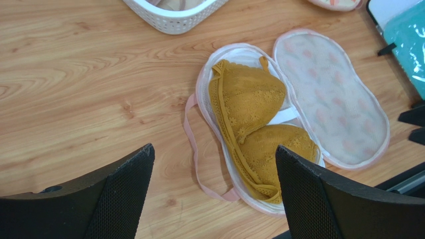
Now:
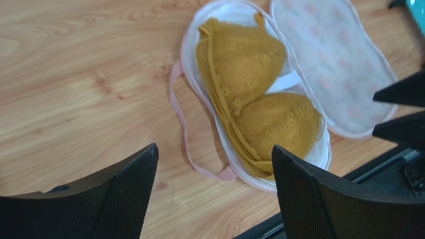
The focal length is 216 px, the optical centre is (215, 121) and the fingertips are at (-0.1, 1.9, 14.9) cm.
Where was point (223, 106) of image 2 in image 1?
[229, 134]
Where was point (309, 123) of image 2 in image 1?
[306, 152]
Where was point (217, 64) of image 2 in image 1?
[226, 98]
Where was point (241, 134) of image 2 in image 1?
[245, 159]
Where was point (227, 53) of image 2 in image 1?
[235, 89]
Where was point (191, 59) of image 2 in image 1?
[204, 92]
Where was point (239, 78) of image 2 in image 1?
[245, 111]
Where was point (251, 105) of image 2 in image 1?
[254, 134]
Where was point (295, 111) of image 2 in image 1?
[293, 141]
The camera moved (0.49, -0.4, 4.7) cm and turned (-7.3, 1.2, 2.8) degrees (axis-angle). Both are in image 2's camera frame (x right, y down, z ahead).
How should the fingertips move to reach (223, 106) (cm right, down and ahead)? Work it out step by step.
Match in image 1: (229, 134)
Lens distortion: small
With the camera's turn undone = (229, 134) rotated by (7.3, -1.2, -2.8) degrees = (224, 106)
Shift in x = 224 - 223 = 1 px, too small to triangulate
Depth by eye ~ 31.5 cm
Right of the camera = (x - centre x) * depth / focal length = (223 - 215) * 31.5 / 216 = 1.2 cm
Down from the camera = (y - centre y) * depth / focal length = (106 - 121) * 31.5 / 216 = -2.2 cm
From the fingertips = (right, down, depth) - fingertips = (1.2, -2.2, 31.5) - (-0.1, 1.9, 14.9) = (1.3, -4.1, 16.6) cm
If I closed now, would that point be between the fingertips? no
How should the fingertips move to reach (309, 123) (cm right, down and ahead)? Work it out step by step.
Match in image 1: (306, 152)
Lens distortion: small
With the camera's turn undone = (306, 152) rotated by (7.3, -1.2, -2.8) degrees = (301, 120)
Shift in x = 301 - 309 = -8 px, too small to triangulate
Depth by eye ~ 31.6 cm
Right of the camera ~ 13.9 cm
Down from the camera ~ 0.2 cm
From the fingertips = (right, down, depth) - fingertips = (13.9, 0.2, 31.6) - (-0.1, 1.9, 14.9) = (14.0, -1.7, 16.7) cm
If I closed now, would that point be between the fingertips? no
